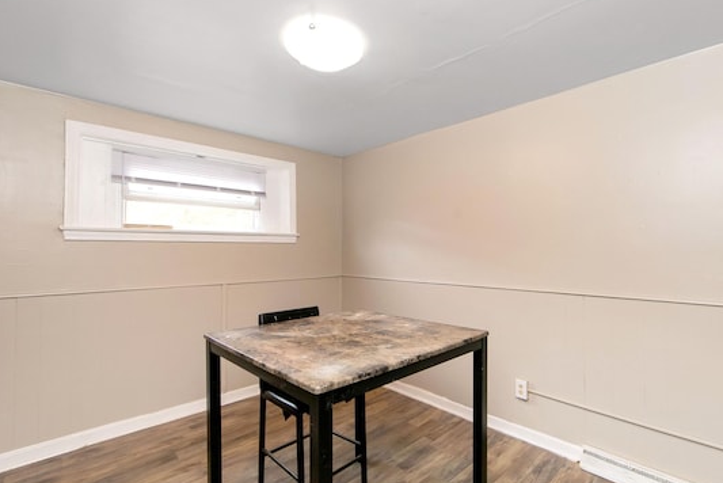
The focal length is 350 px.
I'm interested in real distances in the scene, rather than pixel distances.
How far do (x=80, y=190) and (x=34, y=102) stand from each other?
1.74ft

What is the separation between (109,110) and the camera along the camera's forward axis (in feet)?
8.13

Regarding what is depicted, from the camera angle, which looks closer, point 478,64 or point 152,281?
point 478,64

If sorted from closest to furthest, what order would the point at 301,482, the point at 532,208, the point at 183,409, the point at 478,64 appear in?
1. the point at 301,482
2. the point at 478,64
3. the point at 532,208
4. the point at 183,409

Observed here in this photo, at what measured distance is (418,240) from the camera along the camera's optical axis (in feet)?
9.73

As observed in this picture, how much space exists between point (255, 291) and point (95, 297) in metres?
1.06

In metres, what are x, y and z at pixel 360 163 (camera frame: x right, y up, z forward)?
(0.01, 0.78, 3.56)

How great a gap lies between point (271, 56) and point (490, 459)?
101 inches

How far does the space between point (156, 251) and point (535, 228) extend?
2650 mm

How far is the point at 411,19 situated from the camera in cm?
150

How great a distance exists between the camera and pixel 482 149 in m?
2.53

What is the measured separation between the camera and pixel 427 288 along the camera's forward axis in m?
2.87

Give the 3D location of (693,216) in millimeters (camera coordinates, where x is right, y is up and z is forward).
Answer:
(1659, 123, 1609)

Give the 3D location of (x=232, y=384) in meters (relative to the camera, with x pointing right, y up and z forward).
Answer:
(-1.06, -1.20, 2.93)

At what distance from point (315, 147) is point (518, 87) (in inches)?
74.8

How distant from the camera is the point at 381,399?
9.57 ft

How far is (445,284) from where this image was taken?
273 centimetres

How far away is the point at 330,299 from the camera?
141 inches

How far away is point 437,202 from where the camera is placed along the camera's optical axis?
9.26 ft

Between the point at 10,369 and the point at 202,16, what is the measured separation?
7.27 ft

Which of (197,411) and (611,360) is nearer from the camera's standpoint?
(611,360)

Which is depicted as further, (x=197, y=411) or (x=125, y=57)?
(x=197, y=411)

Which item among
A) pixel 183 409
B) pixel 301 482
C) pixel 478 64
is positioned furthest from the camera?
pixel 183 409
